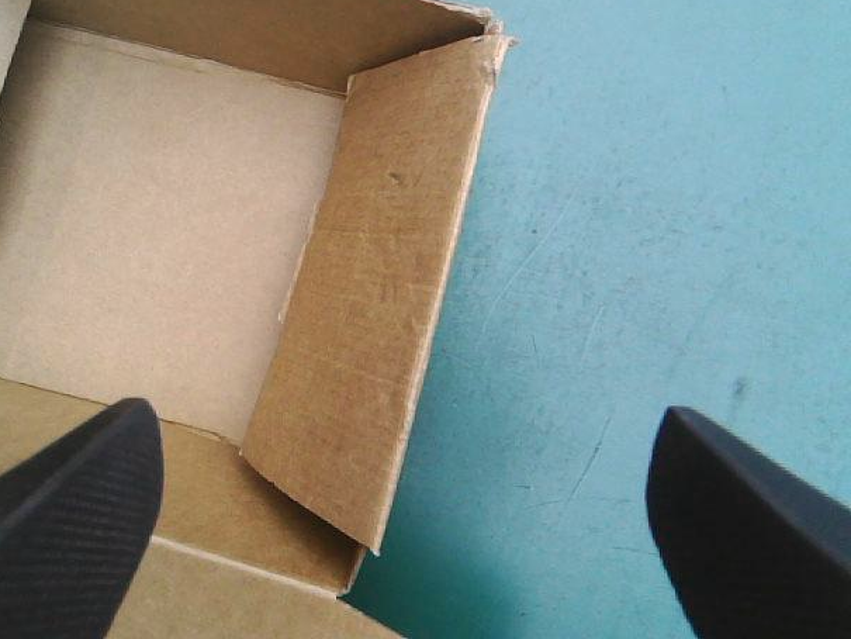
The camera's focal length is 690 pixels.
Euclidean distance to the box located at (x=214, y=227) from fingertips: 10 inches
